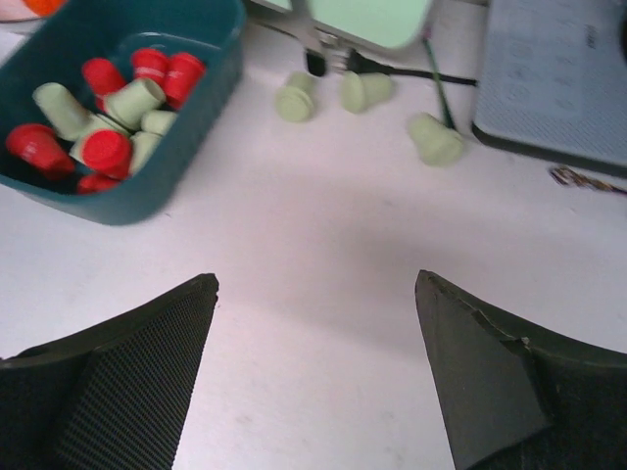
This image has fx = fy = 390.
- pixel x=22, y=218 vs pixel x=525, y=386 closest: Pixel x=525, y=386.
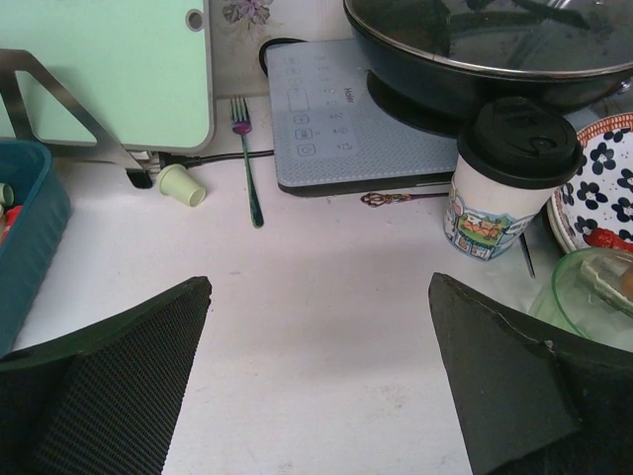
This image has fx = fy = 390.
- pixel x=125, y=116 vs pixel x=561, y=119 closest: Pixel x=561, y=119.
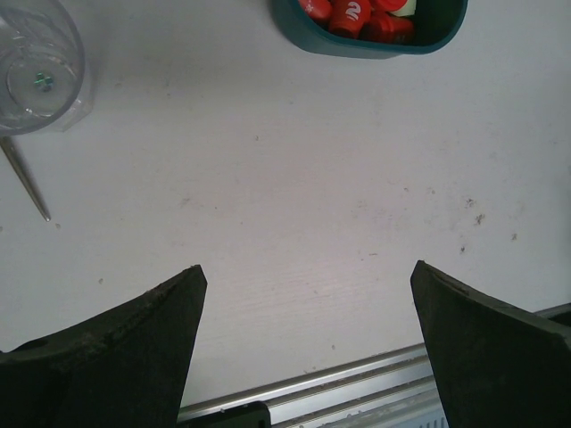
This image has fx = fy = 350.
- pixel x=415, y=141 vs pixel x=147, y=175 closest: Pixel x=147, y=175.
